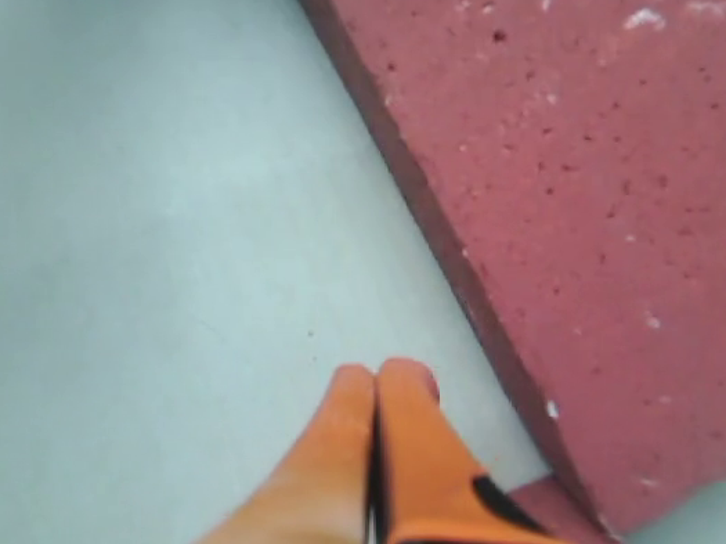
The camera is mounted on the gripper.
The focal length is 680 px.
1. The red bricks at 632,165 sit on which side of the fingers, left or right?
right
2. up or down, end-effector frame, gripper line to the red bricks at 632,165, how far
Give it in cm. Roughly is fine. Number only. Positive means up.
+4
